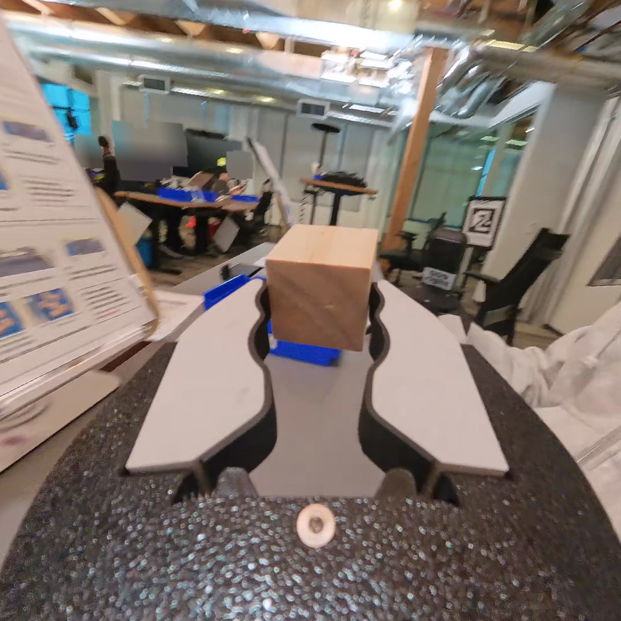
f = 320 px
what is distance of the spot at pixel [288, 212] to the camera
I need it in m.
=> around 1.421m
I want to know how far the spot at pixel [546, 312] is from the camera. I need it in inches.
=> around 140.0in
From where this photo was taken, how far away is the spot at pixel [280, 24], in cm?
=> around 319.3cm
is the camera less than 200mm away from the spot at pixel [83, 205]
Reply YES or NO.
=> NO
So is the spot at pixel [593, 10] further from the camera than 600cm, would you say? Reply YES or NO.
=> NO
